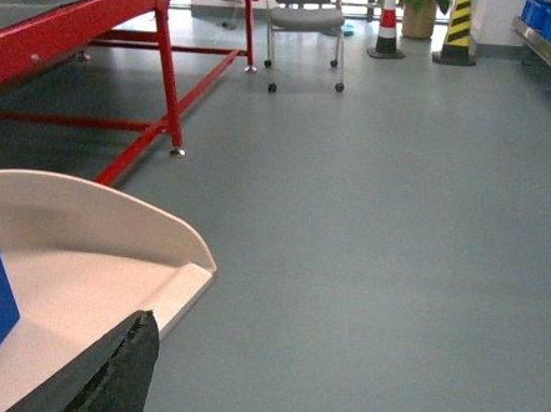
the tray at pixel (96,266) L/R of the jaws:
Left.
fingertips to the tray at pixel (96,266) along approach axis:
0.18 meters.
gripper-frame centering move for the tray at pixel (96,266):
0.15 meters to the left, 0.12 meters down.
